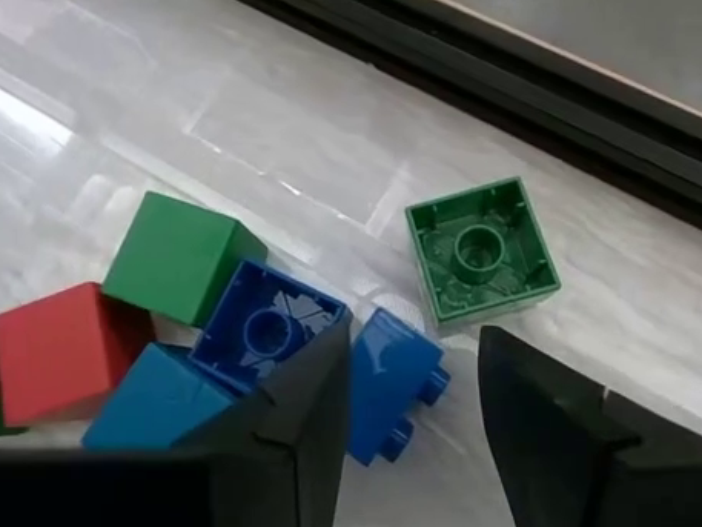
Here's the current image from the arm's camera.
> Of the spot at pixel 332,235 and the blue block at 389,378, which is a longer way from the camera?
the spot at pixel 332,235
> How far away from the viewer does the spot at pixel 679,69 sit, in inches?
about 6.3 inches
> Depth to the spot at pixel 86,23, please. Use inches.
about 8.2 inches
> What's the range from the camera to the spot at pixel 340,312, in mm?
about 137 millimeters
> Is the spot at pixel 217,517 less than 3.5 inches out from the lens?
yes
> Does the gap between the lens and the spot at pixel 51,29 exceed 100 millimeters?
yes
